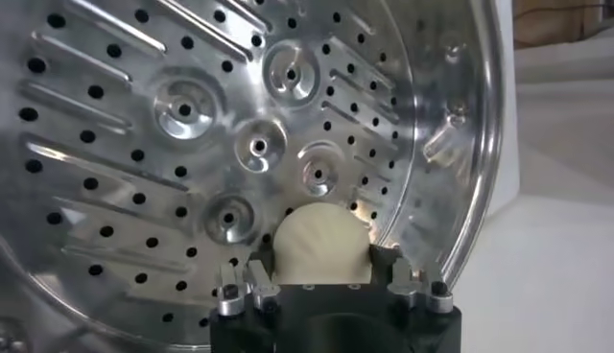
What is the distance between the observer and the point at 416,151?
0.885 feet

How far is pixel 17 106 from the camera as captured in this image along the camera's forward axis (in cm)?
14.7

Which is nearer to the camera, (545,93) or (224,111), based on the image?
(224,111)

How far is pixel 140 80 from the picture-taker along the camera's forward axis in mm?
169

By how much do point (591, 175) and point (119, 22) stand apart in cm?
87.0

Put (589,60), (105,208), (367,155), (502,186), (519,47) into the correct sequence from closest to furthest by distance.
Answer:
(105,208), (367,155), (502,186), (589,60), (519,47)

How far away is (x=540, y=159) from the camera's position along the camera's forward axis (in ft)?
2.532

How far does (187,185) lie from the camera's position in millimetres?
193

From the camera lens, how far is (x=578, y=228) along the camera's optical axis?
1.808ft

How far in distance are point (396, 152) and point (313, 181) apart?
0.269 ft

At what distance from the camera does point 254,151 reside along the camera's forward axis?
0.210 meters

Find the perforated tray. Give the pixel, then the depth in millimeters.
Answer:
(192, 125), 186 millimeters

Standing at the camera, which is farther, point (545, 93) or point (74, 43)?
point (545, 93)

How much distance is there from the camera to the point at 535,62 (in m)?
1.172

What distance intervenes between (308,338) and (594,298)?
0.514 metres

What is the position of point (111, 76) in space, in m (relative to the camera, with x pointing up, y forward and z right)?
(0.055, 0.162, -0.102)

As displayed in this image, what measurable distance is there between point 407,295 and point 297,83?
0.147m

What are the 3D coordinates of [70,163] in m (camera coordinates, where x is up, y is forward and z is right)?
(0.010, 0.162, -0.124)
